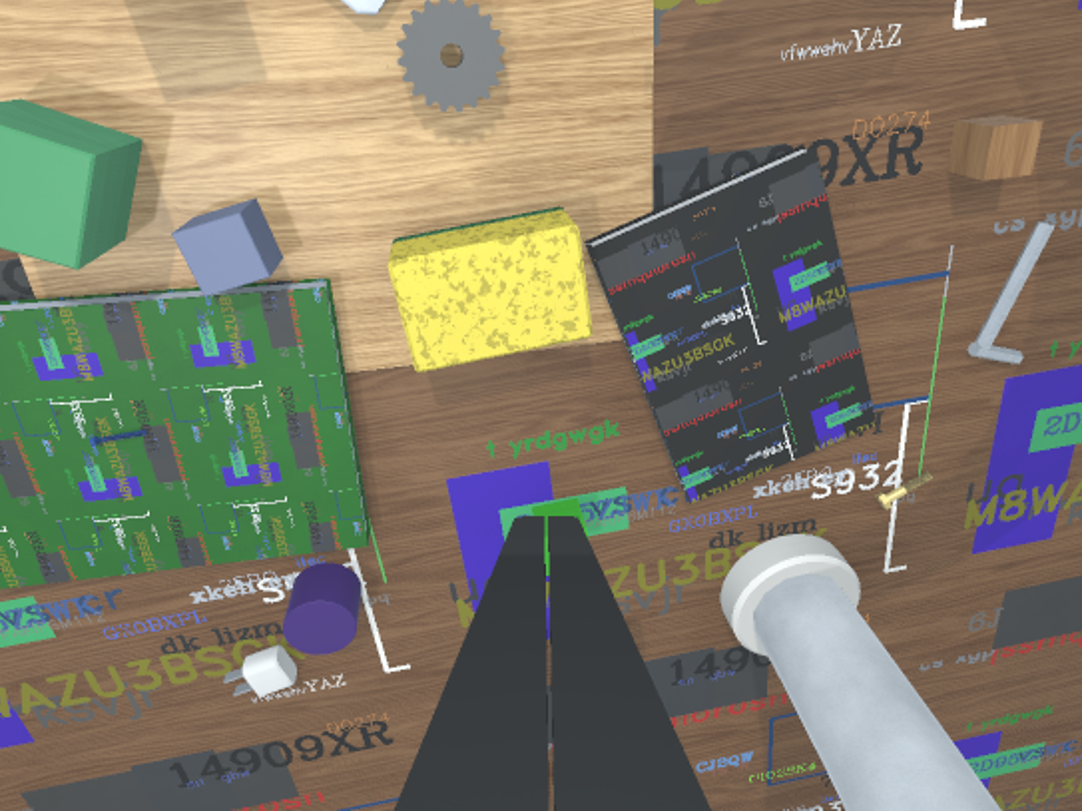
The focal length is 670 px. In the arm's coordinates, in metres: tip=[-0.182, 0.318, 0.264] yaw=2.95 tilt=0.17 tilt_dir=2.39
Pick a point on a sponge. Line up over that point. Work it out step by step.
Sponge: at (491, 287)
Spot straight below the gripper: (488, 278)
Error right in the image ≈ 0.001 m
Error up in the image ≈ -0.004 m
Image right, in the arm's axes = (cos(yaw), sin(yaw)) = (cos(2.95), sin(2.95)) = (-0.982, 0.190)
Image up, in the arm's axes = (-sin(yaw), cos(yaw)) = (-0.190, -0.982)
Move = error right * image right + error up * image up = 0.001 * (-0.982, 0.190) + (-0.004) * (-0.190, -0.982) = (0.000, 0.004) m
Goal = tip + move = (-0.182, 0.318) + (0.000, 0.004) = (-0.182, 0.322) m
Length of the move = sqrt(0.000^2 + 0.004^2) = 0.004 m
Lined up already (within 0.02 m)? 0.004 < 0.02, so yes
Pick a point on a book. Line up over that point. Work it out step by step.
Book: at (740, 323)
Spot straight below the gripper: (488, 278)
Error right in the image ≈ 0.136 m
Error up in the image ≈ -0.044 m
Image right, in the arm's axes = (cos(yaw), sin(yaw)) = (cos(2.95), sin(2.95)) = (-0.982, 0.190)
Image up, in the arm's axes = (-sin(yaw), cos(yaw)) = (-0.190, -0.982)
Move = error right * image right + error up * image up = 0.136 * (-0.982, 0.190) + (-0.044) * (-0.190, -0.982) = (-0.125, 0.069) m
Goal = tip + move = (-0.182, 0.318) + (-0.125, 0.069) = (-0.307, 0.387) m
Length of the move = sqrt((-0.125)^2 + 0.069^2) = 0.143 m
Lined up already (within 0.02 m)? 0.143 >= 0.02, so no
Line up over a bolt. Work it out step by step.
Bolt: at (116, 437)
Spot straight below the gripper: (488, 278)
Error right in the image ≈ -0.189 m
Error up in the image ≈ -0.077 m
Image right, in the arm's axes = (cos(yaw), sin(yaw)) = (cos(2.95), sin(2.95)) = (-0.982, 0.190)
Image up, in the arm's axes = (-sin(yaw), cos(yaw)) = (-0.190, -0.982)
Move = error right * image right + error up * image up = -0.189 * (-0.982, 0.190) + (-0.077) * (-0.190, -0.982) = (0.200, 0.040) m
Goal = tip + move = (-0.182, 0.318) + (0.200, 0.040) = (0.018, 0.358) m
Length of the move = sqrt(0.200^2 + 0.040^2) = 0.204 m
Lined up already (within 0.02 m)? 0.204 >= 0.02, so no
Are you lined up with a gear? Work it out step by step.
Gear: at (451, 30)
Spot straight below the gripper: (488, 278)
Error right in the image ≈ -0.009 m
Error up in the image ≈ 0.103 m
Image right, in the arm's axes = (cos(yaw), sin(yaw)) = (cos(2.95), sin(2.95)) = (-0.982, 0.190)
Image up, in the arm's axes = (-sin(yaw), cos(yaw)) = (-0.190, -0.982)
Move = error right * image right + error up * image up = -0.009 * (-0.982, 0.190) + 0.103 * (-0.190, -0.982) = (-0.011, -0.103) m
Goal = tip + move = (-0.182, 0.318) + (-0.011, -0.103) = (-0.193, 0.215) m
Length of the move = sqrt((-0.011)^2 + (-0.103)^2) = 0.104 m
Lined up (within 0.02 m)? 0.104 >= 0.02, so no
